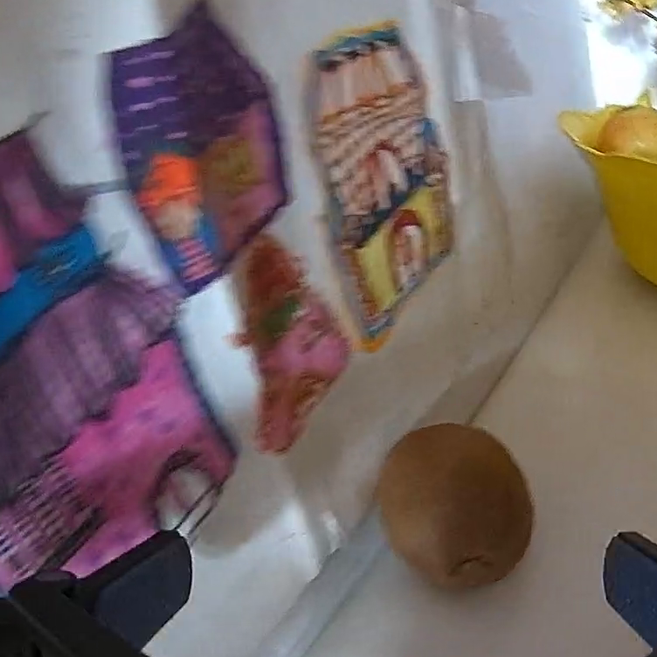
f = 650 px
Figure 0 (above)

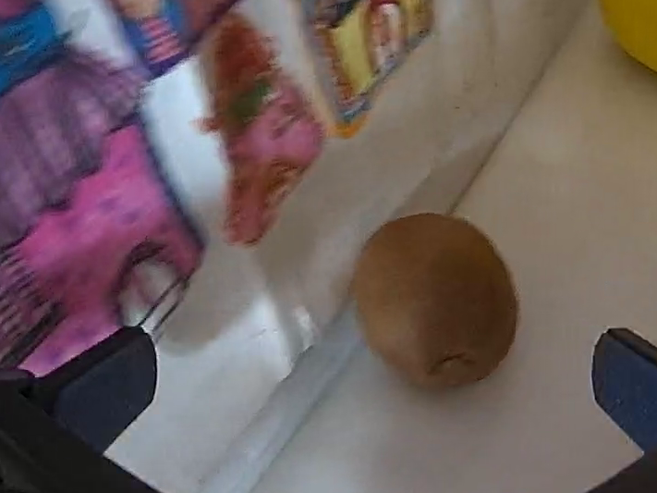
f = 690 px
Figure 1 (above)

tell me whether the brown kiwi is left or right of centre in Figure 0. right
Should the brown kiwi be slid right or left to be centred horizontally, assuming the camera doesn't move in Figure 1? left
